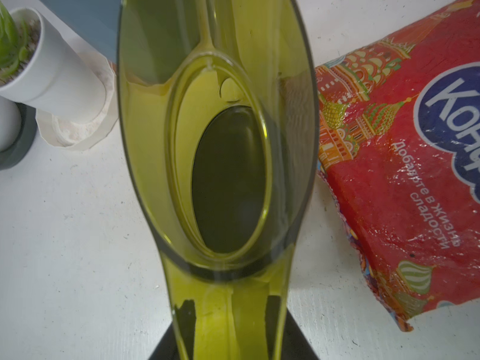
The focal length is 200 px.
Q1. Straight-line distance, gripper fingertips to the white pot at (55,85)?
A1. Close to 25.5 centimetres.

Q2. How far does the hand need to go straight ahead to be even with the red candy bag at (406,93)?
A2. Approx. 9.5 centimetres.

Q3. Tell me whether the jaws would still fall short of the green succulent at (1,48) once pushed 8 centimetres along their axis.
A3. yep

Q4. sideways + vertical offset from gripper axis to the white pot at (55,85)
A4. It's 17.2 centimetres left and 8.3 centimetres up.

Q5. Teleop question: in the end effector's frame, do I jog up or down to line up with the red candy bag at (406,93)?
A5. Shift up.

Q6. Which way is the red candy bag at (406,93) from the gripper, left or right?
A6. Confirmed: right.

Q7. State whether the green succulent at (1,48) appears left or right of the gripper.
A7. Left for the green succulent at (1,48).

